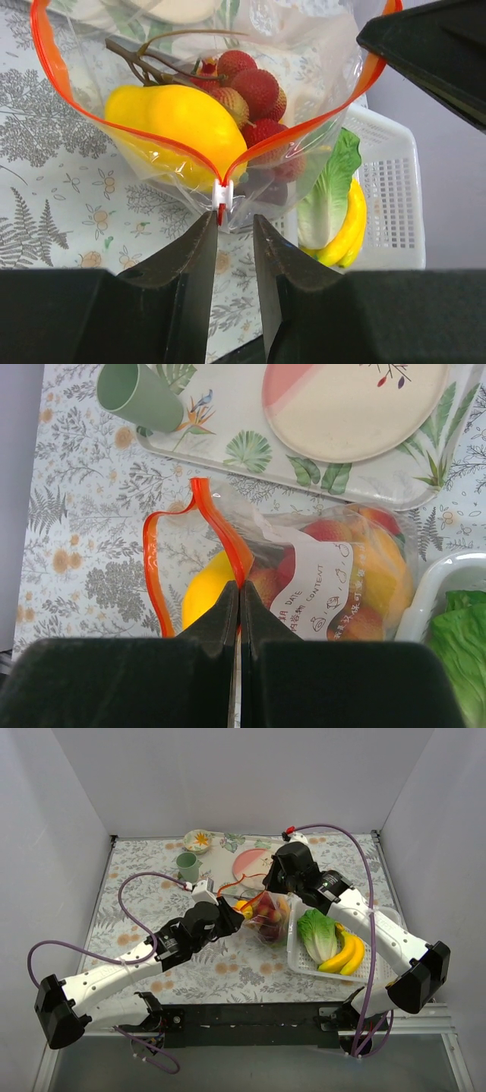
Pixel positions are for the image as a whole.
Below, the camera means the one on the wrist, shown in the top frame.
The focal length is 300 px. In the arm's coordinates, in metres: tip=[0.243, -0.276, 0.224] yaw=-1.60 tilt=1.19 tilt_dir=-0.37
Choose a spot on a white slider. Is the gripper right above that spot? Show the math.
White slider: pixel (221, 193)
Going straight down, the gripper lands at: (224, 221)
Error right in the image ~ -0.005 m
Error up in the image ~ 0.013 m
Image right, in the arm's axes = (cos(yaw), sin(yaw)) = (cos(-1.60), sin(-1.60)) = (-0.029, -1.000)
Image up, in the arm's axes = (-sin(yaw), cos(yaw)) = (1.000, -0.029)
Move = error right * image right + error up * image up = -0.005 * (-0.029, -1.000) + 0.013 * (1.000, -0.029) = (0.013, 0.005) m
New position = tip + move = (0.243, -0.276) + (0.013, 0.005) = (0.256, -0.271) m
Distance to move = sqrt(0.013**2 + 0.005**2) = 0.014 m
Lined up (within 0.02 m)? 0.014 < 0.02, so yes
